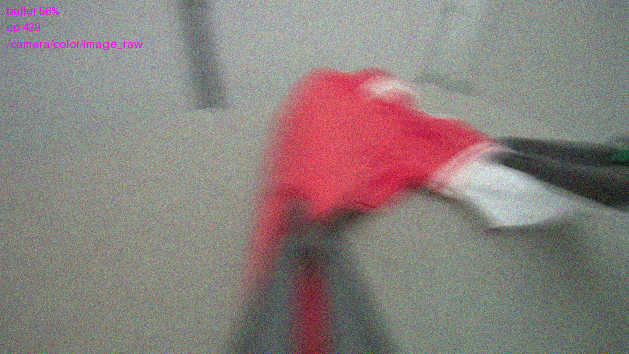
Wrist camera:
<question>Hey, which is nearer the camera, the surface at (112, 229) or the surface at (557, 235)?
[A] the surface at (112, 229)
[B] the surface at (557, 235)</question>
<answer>A</answer>
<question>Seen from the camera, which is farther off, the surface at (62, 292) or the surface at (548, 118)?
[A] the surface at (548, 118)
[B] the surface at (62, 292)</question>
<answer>A</answer>
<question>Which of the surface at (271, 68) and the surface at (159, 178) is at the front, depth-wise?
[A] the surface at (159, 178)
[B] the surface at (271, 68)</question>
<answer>A</answer>
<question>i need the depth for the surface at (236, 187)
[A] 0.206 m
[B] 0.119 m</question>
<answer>A</answer>
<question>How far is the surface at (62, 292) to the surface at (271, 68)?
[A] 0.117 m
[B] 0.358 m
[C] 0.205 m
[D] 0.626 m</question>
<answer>D</answer>
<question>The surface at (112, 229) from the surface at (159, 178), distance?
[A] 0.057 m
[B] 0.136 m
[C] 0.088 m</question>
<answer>A</answer>
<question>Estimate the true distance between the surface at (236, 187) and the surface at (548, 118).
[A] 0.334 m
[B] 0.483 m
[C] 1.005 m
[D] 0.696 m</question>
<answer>C</answer>
